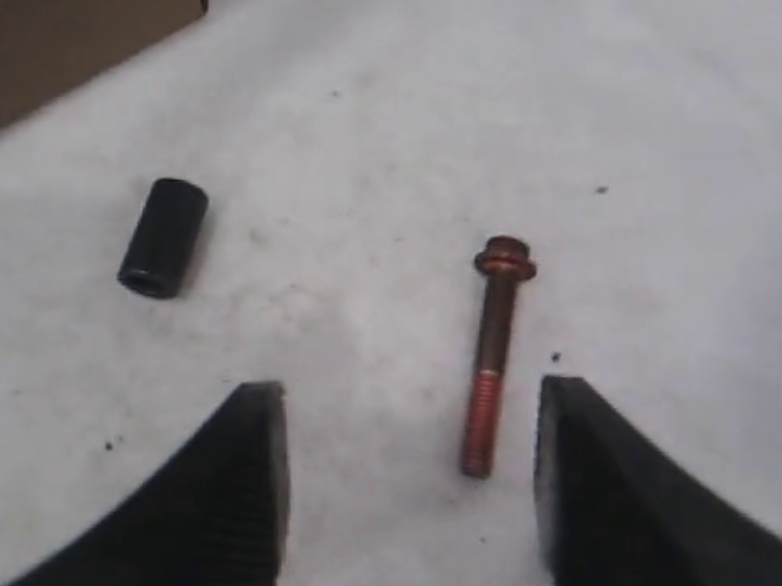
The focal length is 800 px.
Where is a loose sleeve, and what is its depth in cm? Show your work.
Location: (162, 237)
Edges: (144, 296), (187, 181)
Size in the image = √((187 − 144)² + (296 − 181)²) = 123 px
Real size ≈ 3.7 cm
Depth = focal length × real size / size in the image = 800 × 3.7 / 123 = 24.1 cm
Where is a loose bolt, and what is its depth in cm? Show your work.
Location: (491, 358)
Edges: (490, 474), (508, 237)
Size in the image = √((508 − 490)² + (474 − 237)²) = 238 px
Real size ≈ 7.7 cm
Depth = focal length × real size / size in the image = 800 × 7.7 / 238 = 25.9 cm
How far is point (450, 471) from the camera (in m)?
0.236
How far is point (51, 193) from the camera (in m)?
0.253
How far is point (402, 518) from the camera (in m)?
0.227
